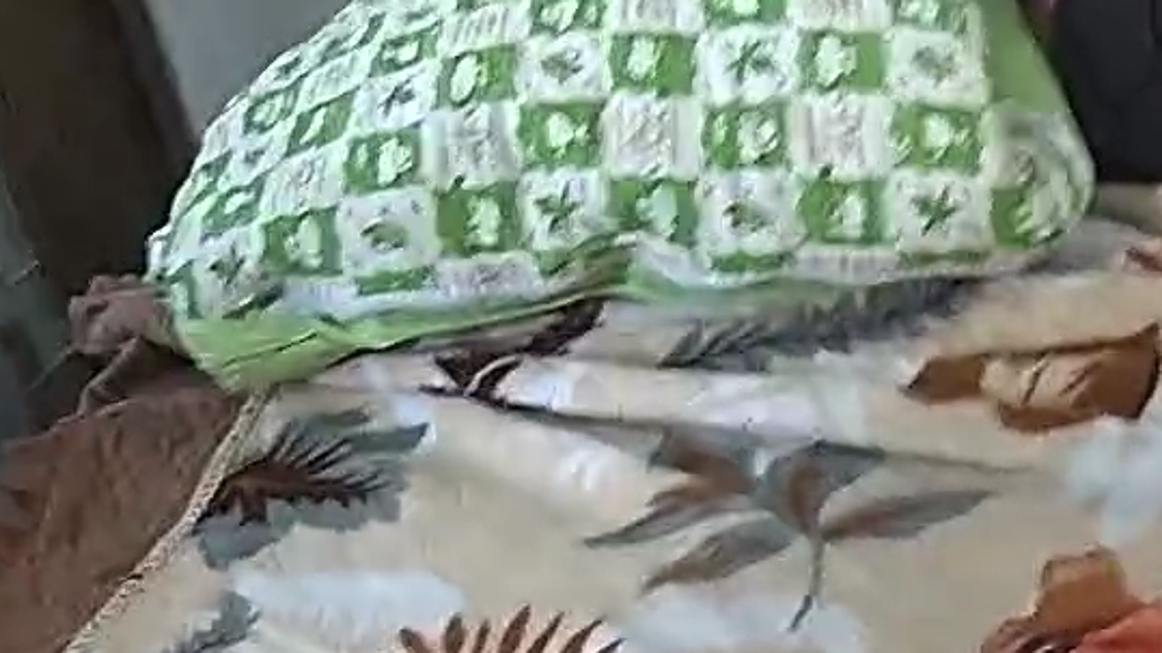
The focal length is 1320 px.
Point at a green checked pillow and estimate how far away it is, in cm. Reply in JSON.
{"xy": [634, 106], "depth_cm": 65.2}
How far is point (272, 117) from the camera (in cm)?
72.1
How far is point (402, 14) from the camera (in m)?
0.735
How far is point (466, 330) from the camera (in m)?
0.723
